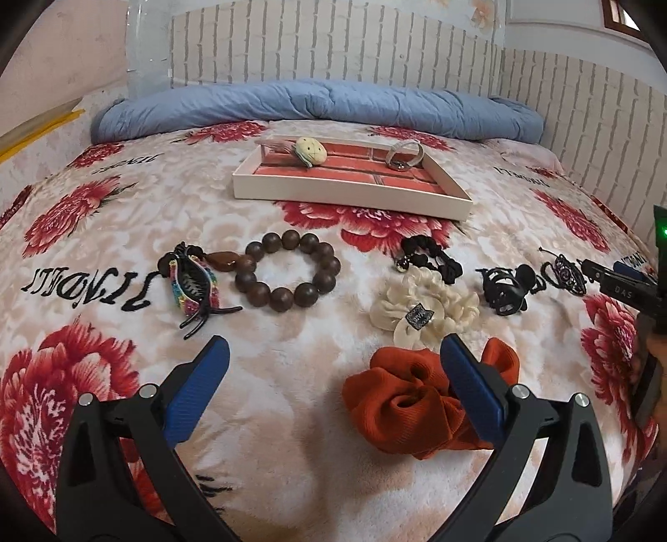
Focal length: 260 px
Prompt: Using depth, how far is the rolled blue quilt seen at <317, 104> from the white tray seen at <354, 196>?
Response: approximately 64 centimeters

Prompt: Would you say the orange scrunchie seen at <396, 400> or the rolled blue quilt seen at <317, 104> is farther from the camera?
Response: the rolled blue quilt

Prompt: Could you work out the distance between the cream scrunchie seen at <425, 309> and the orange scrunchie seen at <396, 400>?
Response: approximately 10 centimeters

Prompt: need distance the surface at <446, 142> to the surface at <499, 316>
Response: approximately 77 centimeters

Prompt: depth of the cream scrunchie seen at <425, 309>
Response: approximately 18 centimeters

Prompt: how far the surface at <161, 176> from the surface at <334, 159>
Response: approximately 33 centimeters

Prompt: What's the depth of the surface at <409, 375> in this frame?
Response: approximately 11 centimeters

